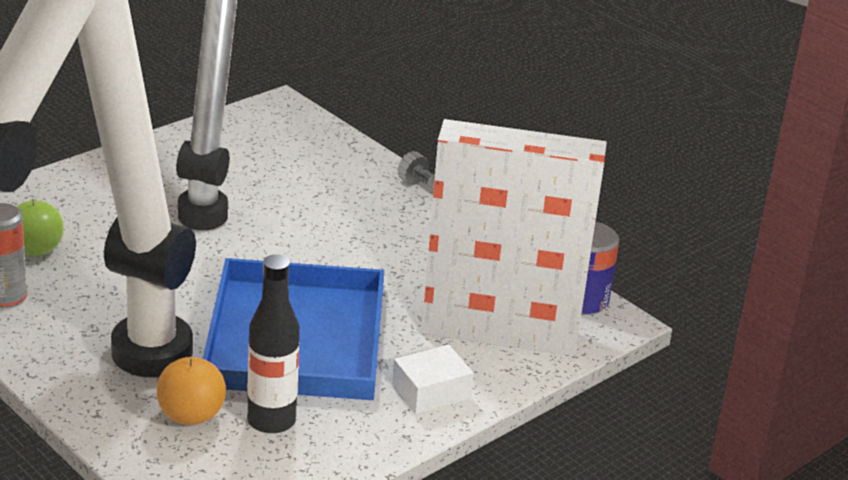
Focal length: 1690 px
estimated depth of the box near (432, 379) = 2.1 m
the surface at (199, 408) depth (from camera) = 2.0 m
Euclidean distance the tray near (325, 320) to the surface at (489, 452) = 1.1 m
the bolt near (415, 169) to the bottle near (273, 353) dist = 0.6 m
